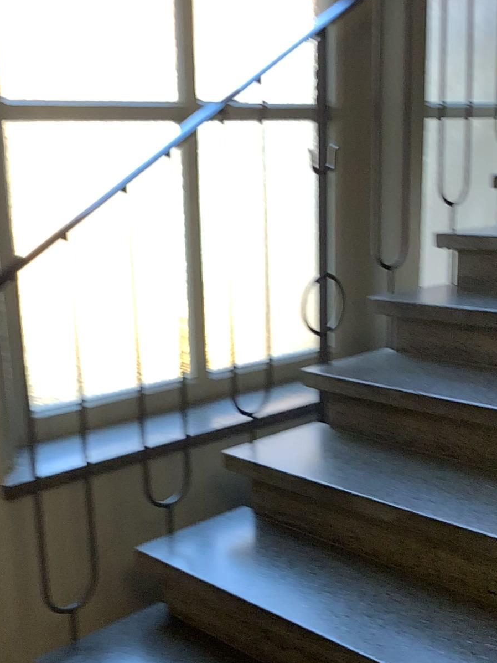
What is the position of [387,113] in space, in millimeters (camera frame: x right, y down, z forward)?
(465, -724, 3043)

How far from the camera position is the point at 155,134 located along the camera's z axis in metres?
2.61

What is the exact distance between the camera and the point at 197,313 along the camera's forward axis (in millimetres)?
2797

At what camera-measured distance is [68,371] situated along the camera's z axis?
2538mm

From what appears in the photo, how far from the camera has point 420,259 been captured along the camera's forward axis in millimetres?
2889

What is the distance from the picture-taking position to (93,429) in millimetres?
2527

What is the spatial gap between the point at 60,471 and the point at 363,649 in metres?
0.86

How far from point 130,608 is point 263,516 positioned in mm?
505

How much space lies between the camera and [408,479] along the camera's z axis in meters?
2.10

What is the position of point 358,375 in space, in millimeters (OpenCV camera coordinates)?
(297, 120, 2399)

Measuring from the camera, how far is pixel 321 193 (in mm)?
3063

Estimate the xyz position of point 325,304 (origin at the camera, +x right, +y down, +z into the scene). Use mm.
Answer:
(259, -88, 3003)

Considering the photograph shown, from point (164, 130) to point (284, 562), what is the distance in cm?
130

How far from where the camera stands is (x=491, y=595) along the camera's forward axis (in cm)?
182

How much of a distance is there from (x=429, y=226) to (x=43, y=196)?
1.27m

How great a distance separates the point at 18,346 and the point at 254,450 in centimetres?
65

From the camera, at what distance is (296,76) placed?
294 centimetres
